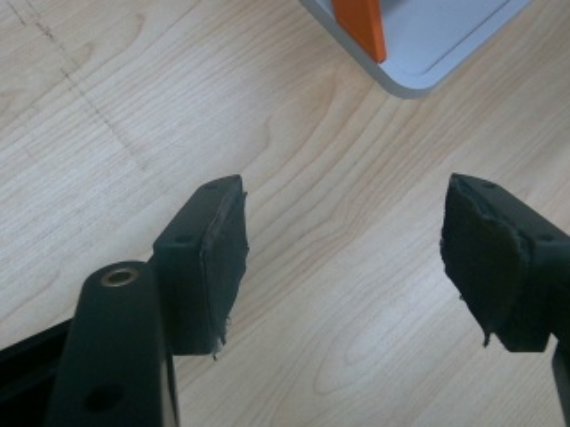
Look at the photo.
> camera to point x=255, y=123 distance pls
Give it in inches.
8.8 in.
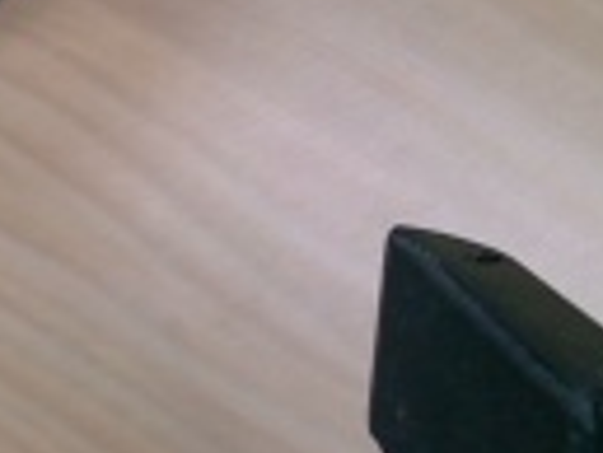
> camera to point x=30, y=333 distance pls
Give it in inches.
8.6 in.
